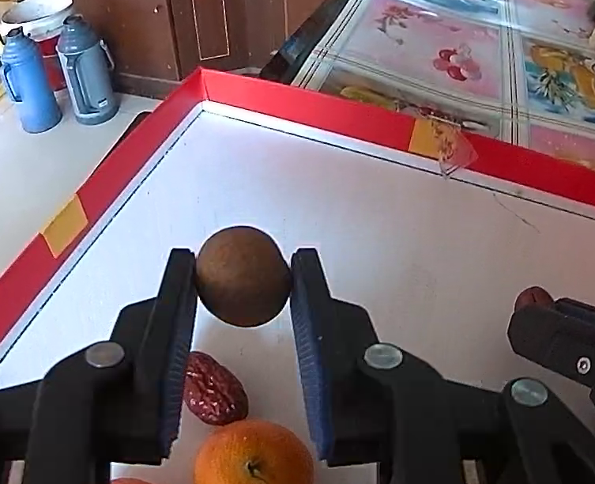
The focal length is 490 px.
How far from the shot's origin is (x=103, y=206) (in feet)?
0.665

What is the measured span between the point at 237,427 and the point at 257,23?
1450 mm

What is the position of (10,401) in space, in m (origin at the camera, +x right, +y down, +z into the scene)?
(-0.048, 0.030, 0.071)

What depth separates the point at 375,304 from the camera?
0.195 metres

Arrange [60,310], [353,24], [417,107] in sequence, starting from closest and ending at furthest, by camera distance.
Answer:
1. [60,310]
2. [417,107]
3. [353,24]

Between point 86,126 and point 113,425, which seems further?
point 86,126

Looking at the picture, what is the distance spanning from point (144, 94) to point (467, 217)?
4.943ft

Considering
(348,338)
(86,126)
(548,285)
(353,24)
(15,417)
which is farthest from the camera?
(86,126)

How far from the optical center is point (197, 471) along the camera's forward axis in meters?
0.127

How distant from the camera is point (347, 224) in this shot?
8.69 inches

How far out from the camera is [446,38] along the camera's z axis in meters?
0.360

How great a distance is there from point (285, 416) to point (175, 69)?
4.729ft

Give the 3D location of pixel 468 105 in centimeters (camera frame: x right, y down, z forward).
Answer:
(11.6, -8.6, 30.1)

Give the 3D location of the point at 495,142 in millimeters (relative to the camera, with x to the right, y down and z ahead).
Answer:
(100, -45, 226)

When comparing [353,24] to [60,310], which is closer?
[60,310]

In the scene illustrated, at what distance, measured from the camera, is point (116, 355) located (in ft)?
0.260

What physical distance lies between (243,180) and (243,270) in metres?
0.133

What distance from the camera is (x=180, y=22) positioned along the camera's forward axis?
1.311 meters

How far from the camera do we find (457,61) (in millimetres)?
338

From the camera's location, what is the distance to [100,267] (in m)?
0.195

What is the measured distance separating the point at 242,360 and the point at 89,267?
77 millimetres

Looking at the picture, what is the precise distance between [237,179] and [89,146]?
134.0 centimetres

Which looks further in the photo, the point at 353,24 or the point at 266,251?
the point at 353,24
